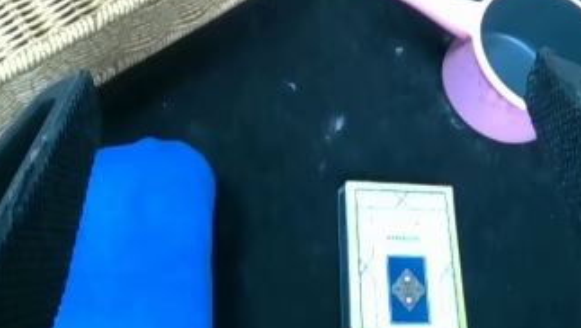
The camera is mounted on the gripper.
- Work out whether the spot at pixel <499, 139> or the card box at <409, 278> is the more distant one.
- The spot at pixel <499, 139>.
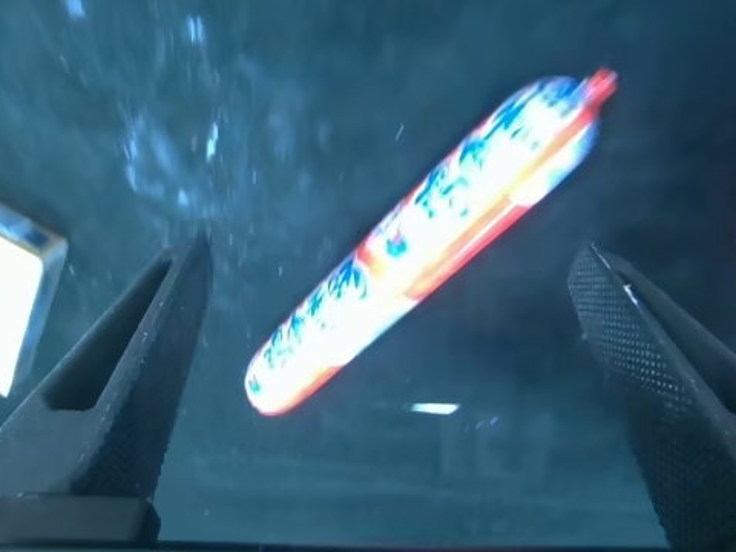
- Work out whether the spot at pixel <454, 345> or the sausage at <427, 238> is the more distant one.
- The spot at pixel <454, 345>.
